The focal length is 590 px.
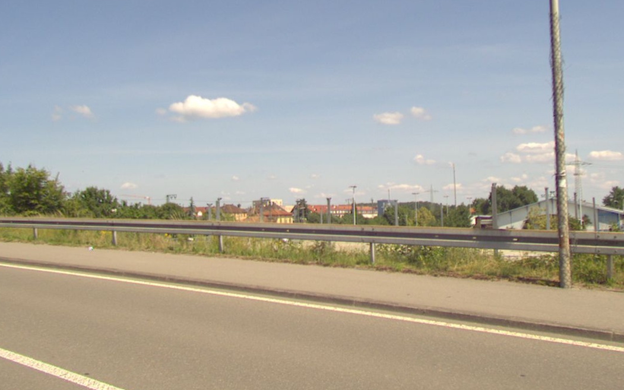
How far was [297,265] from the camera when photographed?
11.3 metres

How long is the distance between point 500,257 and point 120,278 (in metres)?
6.67

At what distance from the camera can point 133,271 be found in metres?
11.1

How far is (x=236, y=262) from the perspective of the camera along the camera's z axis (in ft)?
40.5

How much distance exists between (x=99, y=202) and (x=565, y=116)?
260 feet

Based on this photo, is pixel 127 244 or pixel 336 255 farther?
pixel 127 244

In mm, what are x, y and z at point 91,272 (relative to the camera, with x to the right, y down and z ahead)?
(-4101, 1397, 11188)

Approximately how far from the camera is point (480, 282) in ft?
28.9

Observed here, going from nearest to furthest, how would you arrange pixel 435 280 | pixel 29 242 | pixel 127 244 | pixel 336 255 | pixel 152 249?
pixel 435 280 → pixel 336 255 → pixel 152 249 → pixel 127 244 → pixel 29 242

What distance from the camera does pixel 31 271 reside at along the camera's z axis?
12.4 m

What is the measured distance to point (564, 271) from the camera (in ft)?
26.6

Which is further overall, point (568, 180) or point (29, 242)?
point (29, 242)

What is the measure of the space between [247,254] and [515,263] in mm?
5932

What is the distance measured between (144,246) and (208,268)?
4949mm

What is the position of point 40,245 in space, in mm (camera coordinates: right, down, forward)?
(-7960, 1435, 17676)

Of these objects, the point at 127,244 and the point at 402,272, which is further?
the point at 127,244

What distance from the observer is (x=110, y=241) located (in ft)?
53.2

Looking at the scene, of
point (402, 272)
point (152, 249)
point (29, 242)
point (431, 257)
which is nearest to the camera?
point (402, 272)

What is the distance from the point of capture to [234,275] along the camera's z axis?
1021cm

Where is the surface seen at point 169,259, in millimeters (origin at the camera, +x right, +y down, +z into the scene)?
(-3144, 1393, 13232)

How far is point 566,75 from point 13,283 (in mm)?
9626

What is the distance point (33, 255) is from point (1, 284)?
4888 mm

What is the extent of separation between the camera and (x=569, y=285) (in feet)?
26.6
